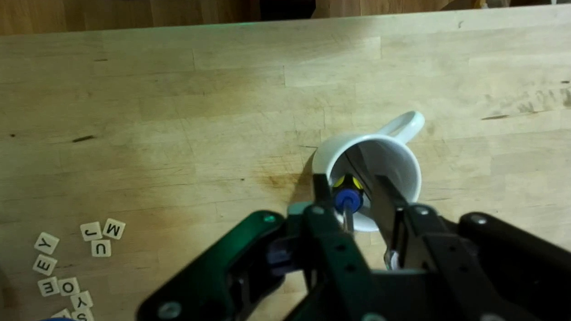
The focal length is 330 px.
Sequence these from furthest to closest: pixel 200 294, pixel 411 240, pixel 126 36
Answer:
1. pixel 126 36
2. pixel 411 240
3. pixel 200 294

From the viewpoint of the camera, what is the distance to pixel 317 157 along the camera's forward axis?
32.4 cm

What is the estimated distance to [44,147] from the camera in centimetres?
34.1

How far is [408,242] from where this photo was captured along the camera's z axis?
4.84 inches

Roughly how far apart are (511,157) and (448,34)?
0.523ft

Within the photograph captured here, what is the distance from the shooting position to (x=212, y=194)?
0.361 m

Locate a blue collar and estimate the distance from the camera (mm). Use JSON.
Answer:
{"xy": [347, 198], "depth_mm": 270}

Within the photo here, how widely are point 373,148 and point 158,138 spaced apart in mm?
218

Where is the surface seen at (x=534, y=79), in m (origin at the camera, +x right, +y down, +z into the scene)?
(0.277, -0.090, 0.371)

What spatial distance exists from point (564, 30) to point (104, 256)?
0.559 meters

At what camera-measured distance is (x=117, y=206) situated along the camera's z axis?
355 mm

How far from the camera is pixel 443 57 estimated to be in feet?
1.179

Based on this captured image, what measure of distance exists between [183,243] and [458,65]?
1.171 feet

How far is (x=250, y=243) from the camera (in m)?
0.106

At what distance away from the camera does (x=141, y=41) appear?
0.335 m

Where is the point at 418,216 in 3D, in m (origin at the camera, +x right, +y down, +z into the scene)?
(0.049, 0.021, 0.124)

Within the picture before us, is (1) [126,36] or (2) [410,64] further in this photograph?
(2) [410,64]

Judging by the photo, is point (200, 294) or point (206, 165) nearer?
point (200, 294)
